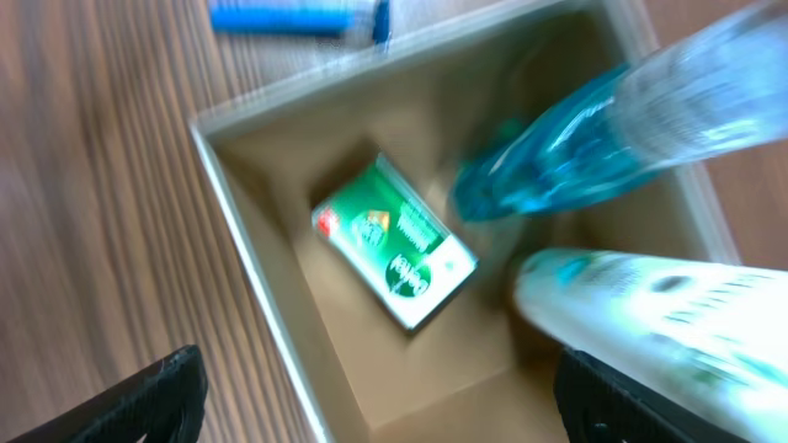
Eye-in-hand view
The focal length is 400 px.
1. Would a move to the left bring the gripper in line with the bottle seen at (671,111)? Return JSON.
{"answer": false}
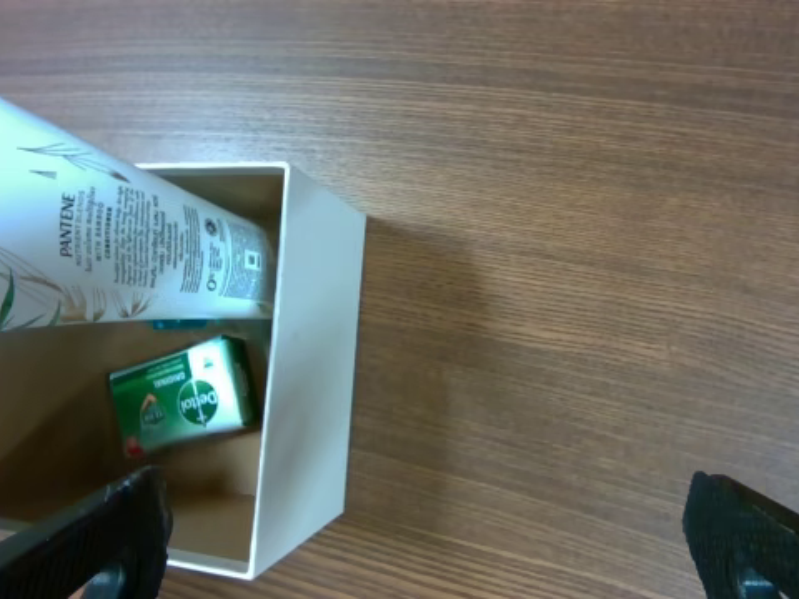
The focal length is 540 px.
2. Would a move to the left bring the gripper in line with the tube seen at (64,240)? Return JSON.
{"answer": true}
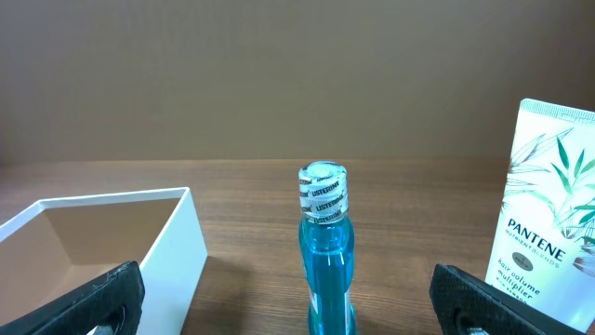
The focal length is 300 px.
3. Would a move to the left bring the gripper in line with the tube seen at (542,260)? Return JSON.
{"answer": false}
